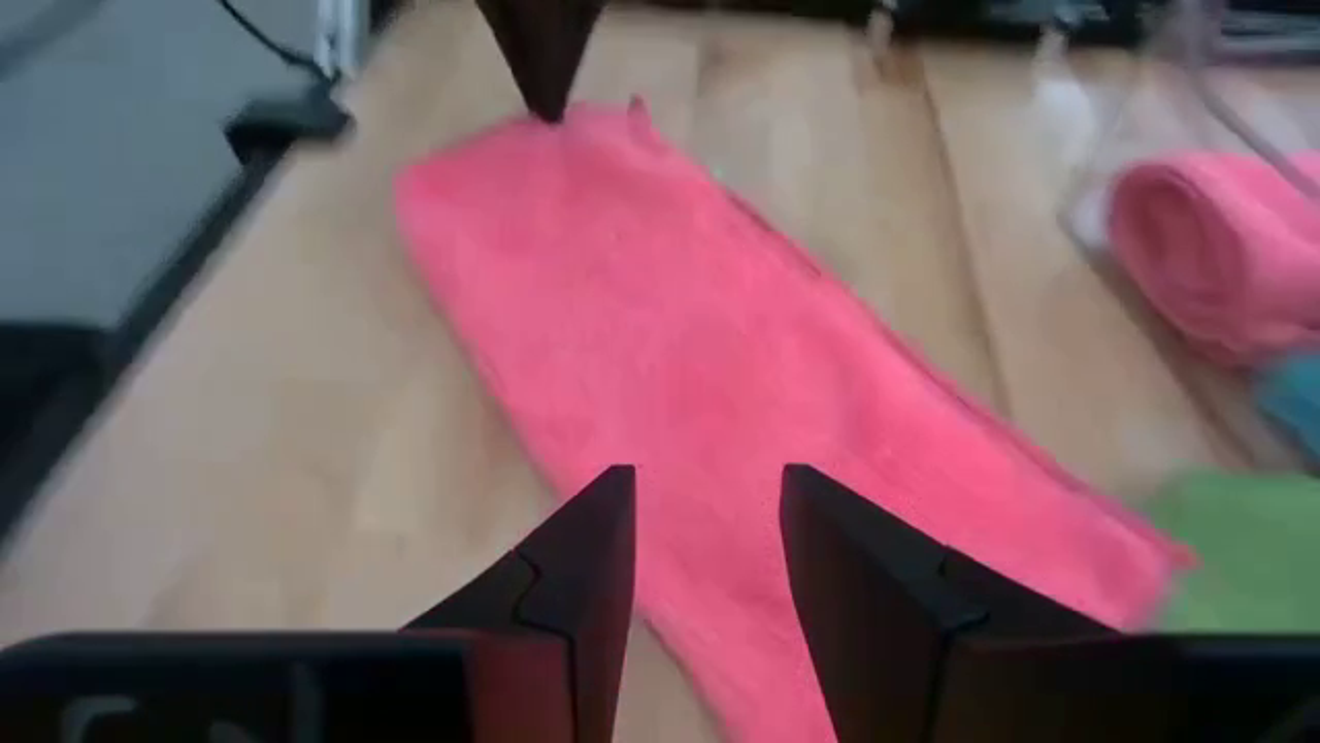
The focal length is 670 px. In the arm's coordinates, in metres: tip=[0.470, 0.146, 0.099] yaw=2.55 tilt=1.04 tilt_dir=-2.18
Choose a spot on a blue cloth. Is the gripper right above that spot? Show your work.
Blue cloth: at (1290, 378)
Where the gripper would land: (679, 676)
Error right in the picture: about 0.223 m
Error up in the picture: about 0.097 m
Picture right, in the arm's axes = (cos(yaw), sin(yaw)) = (cos(2.55), sin(2.55)) = (-0.830, 0.558)
Picture up, in the arm's axes = (-sin(yaw), cos(yaw)) = (-0.558, -0.830)
Move = error right * picture right + error up * picture up = 0.223 * (-0.830, 0.558) + 0.097 * (-0.558, -0.830) = (-0.239, 0.044) m
Target = tip + move = (0.470, 0.146) + (-0.239, 0.044) = (0.231, 0.190) m
Distance to move = sqrt((-0.239)^2 + 0.044^2) = 0.243 m
Lined up (within 0.02 m)? 0.243 >= 0.02, so no
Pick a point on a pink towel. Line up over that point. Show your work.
Pink towel: at (1211, 223)
Where the gripper would land: (679, 676)
Error right in the picture: about 0.203 m
Error up in the picture: about 0.150 m
Picture right, in the arm's axes = (cos(yaw), sin(yaw)) = (cos(2.55), sin(2.55)) = (-0.830, 0.558)
Picture up, in the arm's axes = (-sin(yaw), cos(yaw)) = (-0.558, -0.830)
Move = error right * picture right + error up * picture up = 0.203 * (-0.830, 0.558) + 0.150 * (-0.558, -0.830) = (-0.252, -0.011) m
Target = tip + move = (0.470, 0.146) + (-0.252, -0.011) = (0.218, 0.135) m
Distance to move = sqrt((-0.252)^2 + (-0.011)^2) = 0.252 m
Lined up before the move (within 0.02 m)? 0.252 >= 0.02, so no
